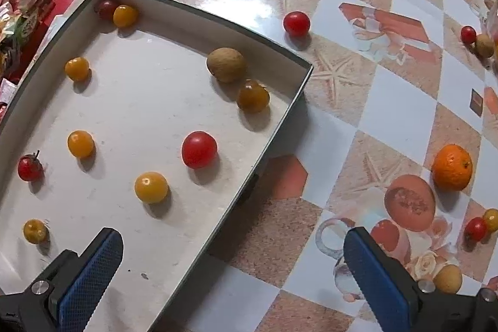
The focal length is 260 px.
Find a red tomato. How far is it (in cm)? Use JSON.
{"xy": [199, 148], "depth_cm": 16.1}
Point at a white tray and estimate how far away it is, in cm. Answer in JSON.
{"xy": [151, 90], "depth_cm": 19.3}
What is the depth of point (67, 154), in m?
0.187
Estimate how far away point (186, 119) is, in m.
0.186
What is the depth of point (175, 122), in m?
0.186
